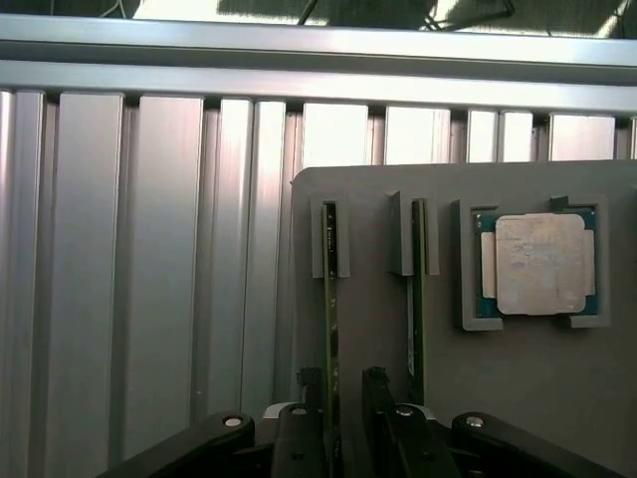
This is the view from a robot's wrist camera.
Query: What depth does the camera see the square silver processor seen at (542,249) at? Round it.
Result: Around 17 centimeters.
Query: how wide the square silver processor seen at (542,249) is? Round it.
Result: My estimate is 4 centimeters.
